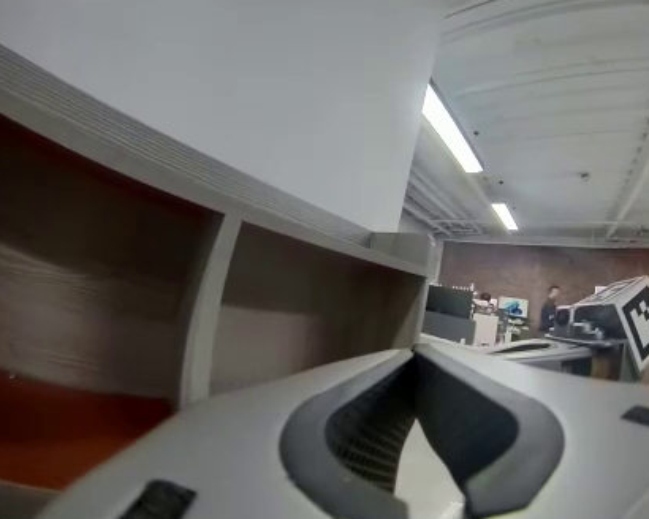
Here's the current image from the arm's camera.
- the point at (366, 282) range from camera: 38 cm
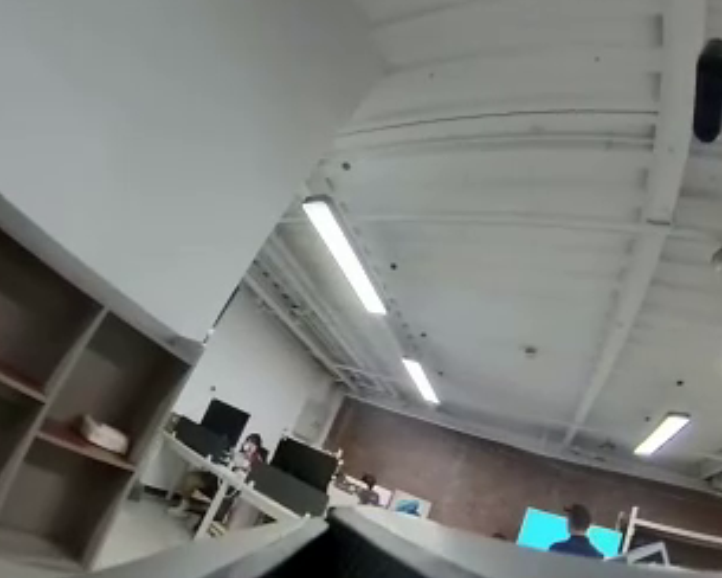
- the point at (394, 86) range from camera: 167 cm
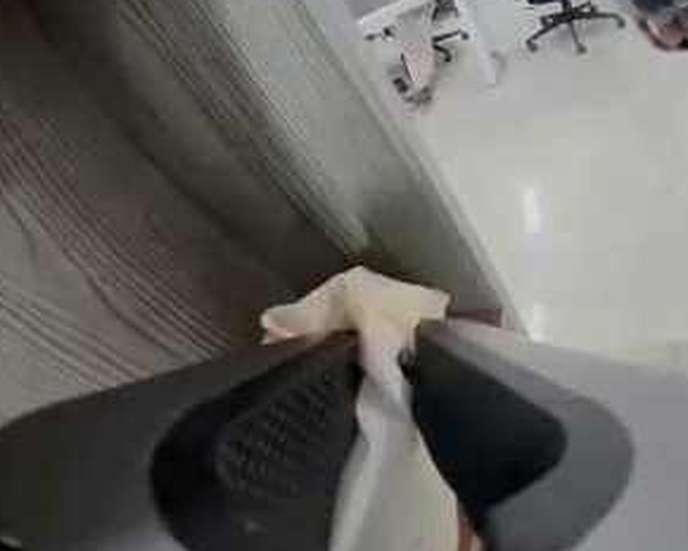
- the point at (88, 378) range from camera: 15 cm
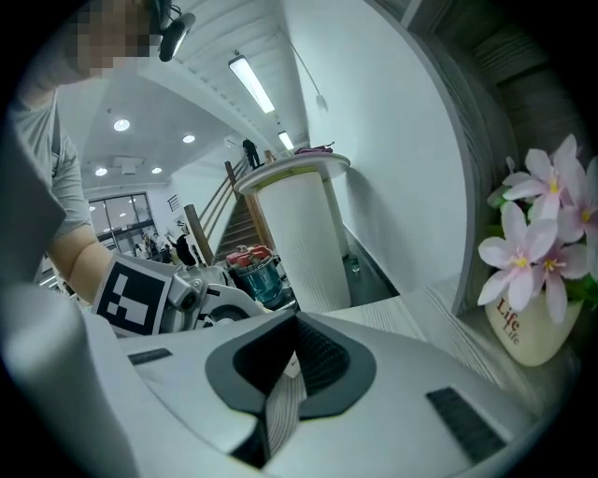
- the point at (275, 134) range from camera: 309 cm
